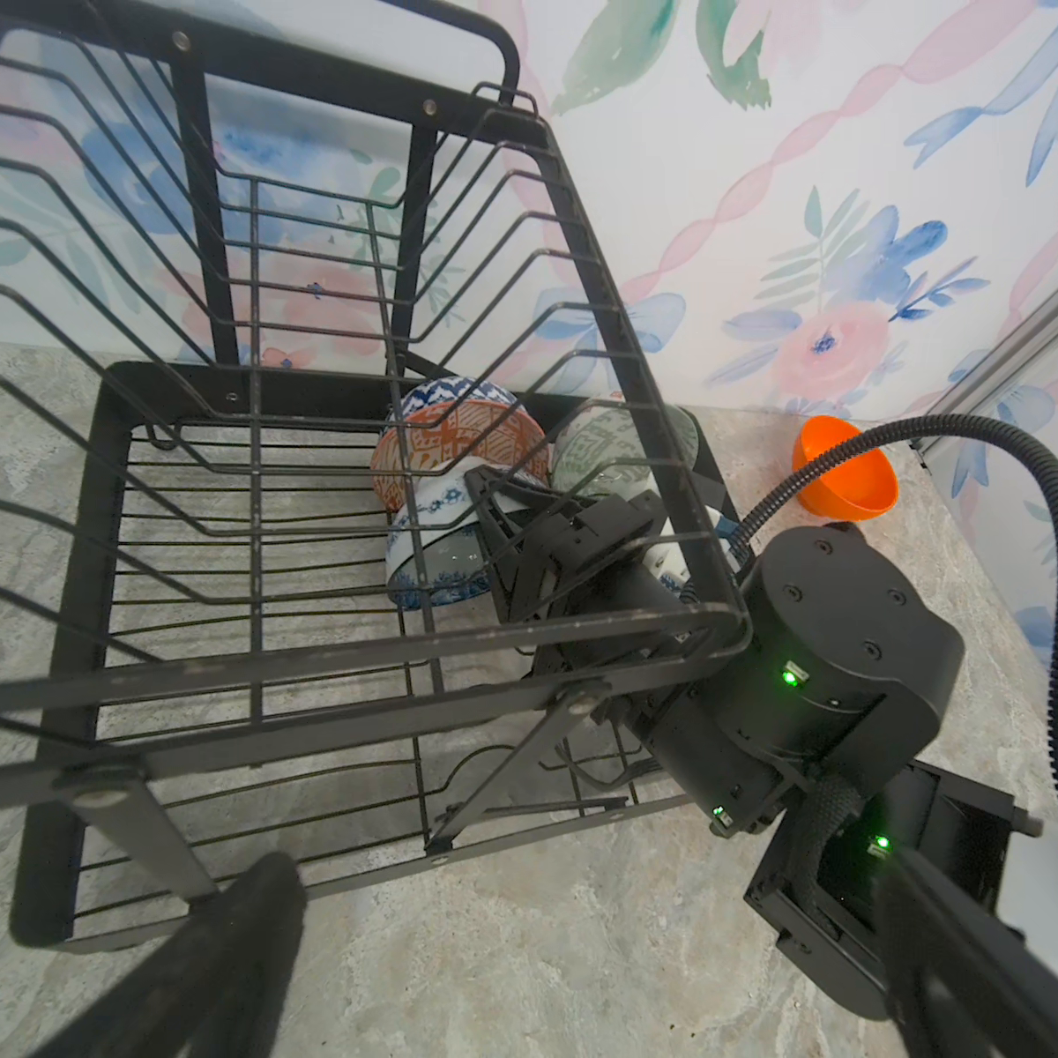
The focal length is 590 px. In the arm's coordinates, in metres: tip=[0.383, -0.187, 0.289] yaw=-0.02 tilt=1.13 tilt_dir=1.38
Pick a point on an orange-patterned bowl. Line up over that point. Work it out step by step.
Orange-patterned bowl: at (436, 438)
Spot straight below the gripper: (397, 973)
Error right in the image ≈ -0.031 m (measured parallel to the ground, though from here the point appears right of the landing spot)
Error up in the image ≈ 0.260 m
Image right, in the arm's axes = (cos(yaw), sin(yaw)) = (cos(-0.02), sin(-0.02)) = (1.000, -0.020)
Image up, in the arm's axes = (-sin(yaw), cos(yaw)) = (0.020, 1.000)
Move = error right · image right + error up · image up = -0.031 · (1.000, -0.020) + 0.260 · (0.020, 1.000) = (-0.026, 0.261) m
Goal = tip + move = (0.383, -0.187) + (-0.026, 0.261) = (0.357, 0.074) m
Length of the move = √((-0.026)² + 0.261²) = 0.262 m
Already lined up (within 0.02 m)? 0.262 ≥ 0.02, so no
